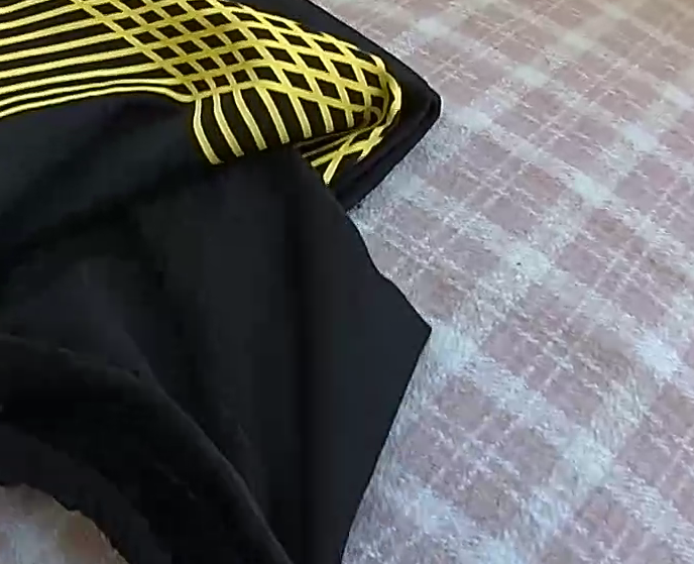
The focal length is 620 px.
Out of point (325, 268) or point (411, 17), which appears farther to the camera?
point (411, 17)

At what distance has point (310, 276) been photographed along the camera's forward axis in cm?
16.5

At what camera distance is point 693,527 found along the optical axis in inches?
5.55

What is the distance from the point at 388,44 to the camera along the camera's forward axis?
245 millimetres

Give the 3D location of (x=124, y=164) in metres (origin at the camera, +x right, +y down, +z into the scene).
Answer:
(-0.066, -0.038, 0.179)

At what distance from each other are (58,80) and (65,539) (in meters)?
0.14

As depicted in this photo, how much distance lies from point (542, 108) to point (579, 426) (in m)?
0.12

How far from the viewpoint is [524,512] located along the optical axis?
0.15 metres

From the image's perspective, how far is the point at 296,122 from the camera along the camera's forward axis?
193 millimetres

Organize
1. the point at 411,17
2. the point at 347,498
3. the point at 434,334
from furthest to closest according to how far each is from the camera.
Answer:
the point at 411,17, the point at 434,334, the point at 347,498

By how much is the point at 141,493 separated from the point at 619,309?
0.473 ft

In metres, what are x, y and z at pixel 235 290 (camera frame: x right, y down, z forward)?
(-0.029, 0.002, 0.163)

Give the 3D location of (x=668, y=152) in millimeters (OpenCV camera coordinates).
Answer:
(120, -55, 210)

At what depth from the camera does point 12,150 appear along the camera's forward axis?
167mm

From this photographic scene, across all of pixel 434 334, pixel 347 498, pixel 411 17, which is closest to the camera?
pixel 347 498

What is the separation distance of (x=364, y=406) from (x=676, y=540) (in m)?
0.09

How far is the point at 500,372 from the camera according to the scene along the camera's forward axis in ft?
0.55

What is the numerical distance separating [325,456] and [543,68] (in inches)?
7.09

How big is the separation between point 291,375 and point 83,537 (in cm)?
7.3

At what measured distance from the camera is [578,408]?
0.16 meters

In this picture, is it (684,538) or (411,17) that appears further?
(411,17)

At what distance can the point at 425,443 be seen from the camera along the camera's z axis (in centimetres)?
16.0
